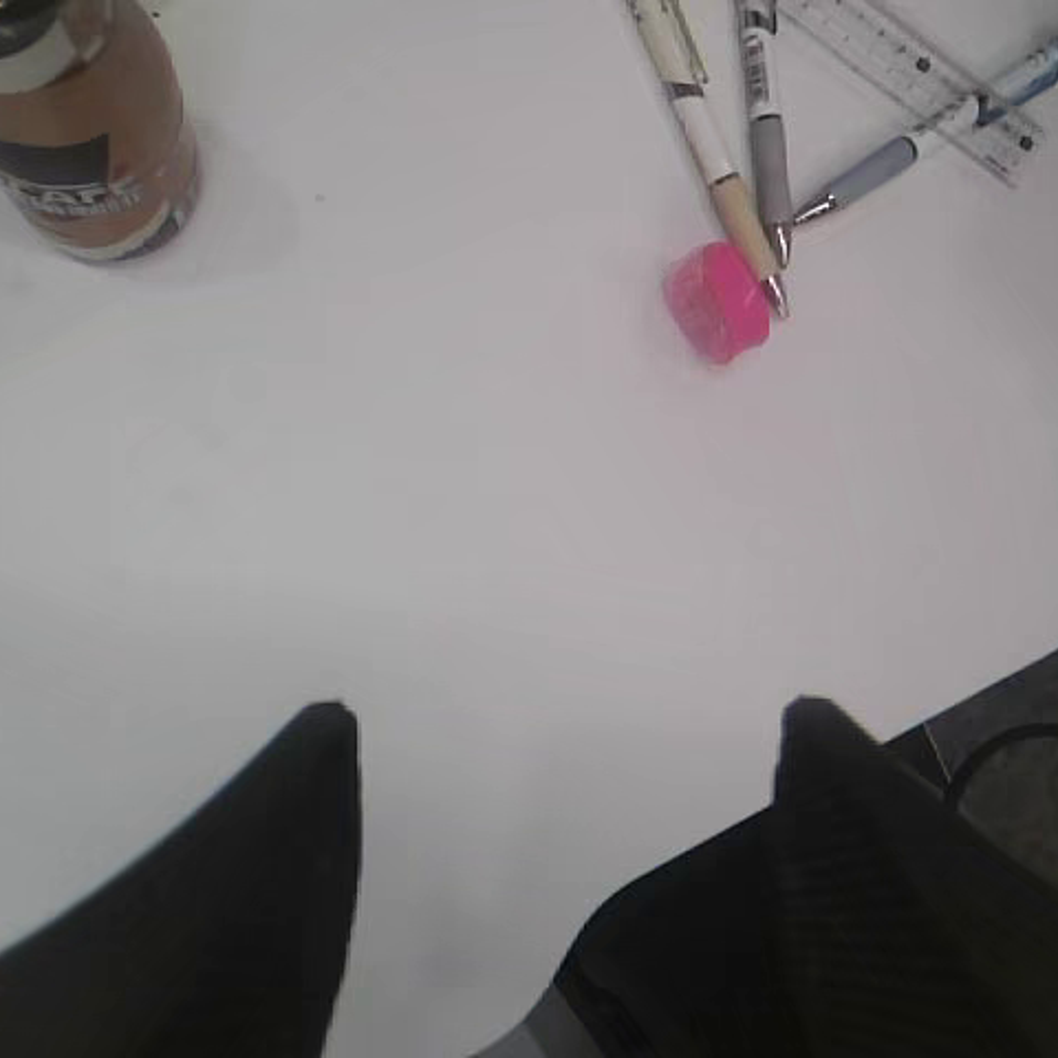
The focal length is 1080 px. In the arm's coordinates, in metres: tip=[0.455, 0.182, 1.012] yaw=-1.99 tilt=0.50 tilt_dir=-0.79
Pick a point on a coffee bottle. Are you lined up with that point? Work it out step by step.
Coffee bottle: at (67, 122)
Going straight down, the gripper lands at: (415, 655)
Gap right in the image ≈ -0.094 m
Gap up in the image ≈ 0.133 m
Image right, in the arm's axes = (cos(yaw), sin(yaw)) = (cos(-1.99), sin(-1.99)) = (-0.407, -0.913)
Image up, in the arm's axes = (-sin(yaw), cos(yaw)) = (0.913, -0.407)
Move = gap right × image right + gap up × image up = -0.094 × (-0.407, -0.913) + 0.133 × (0.913, -0.407) = (0.160, 0.032) m
Goal = tip + move = (0.455, 0.182) + (0.160, 0.032) = (0.615, 0.214) m
Length of the move = √(0.160² + 0.032²) = 0.163 m
Lined up (within 0.02 m)? 0.163 ≥ 0.02, so no
